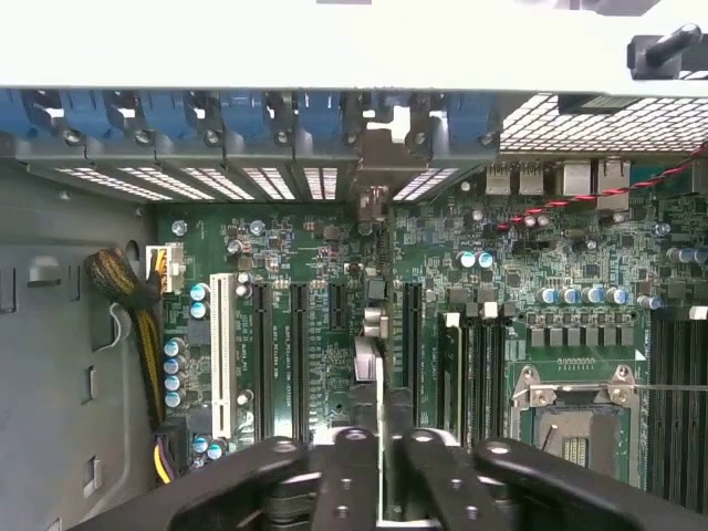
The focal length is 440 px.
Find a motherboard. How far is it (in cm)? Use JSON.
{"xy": [517, 329], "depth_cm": 24.5}
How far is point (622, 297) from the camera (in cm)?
23.9
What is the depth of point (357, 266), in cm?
23.7
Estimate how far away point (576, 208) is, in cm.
22.9
